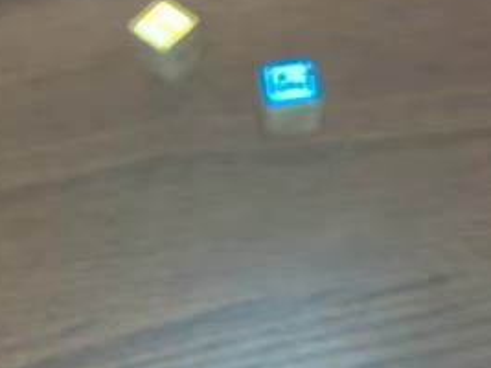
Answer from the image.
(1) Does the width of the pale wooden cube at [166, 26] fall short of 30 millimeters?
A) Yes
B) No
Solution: B
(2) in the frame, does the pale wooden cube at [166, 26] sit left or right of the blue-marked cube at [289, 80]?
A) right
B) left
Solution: B
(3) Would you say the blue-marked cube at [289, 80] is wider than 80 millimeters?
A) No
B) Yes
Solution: A
